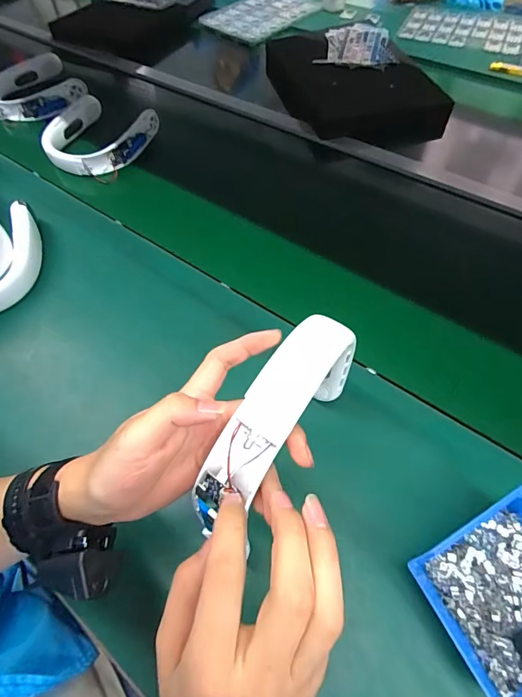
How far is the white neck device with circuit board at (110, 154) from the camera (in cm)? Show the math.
Endpoints: (41, 134), (156, 134)
Physical span ≈ 23.3 cm
Span in the image = 156 - 41 = 115 px
Focal length ≈ 400 px
Depth = focal length * physical span / span in the image = 400 * 23.3 / 115 = 81.0 cm
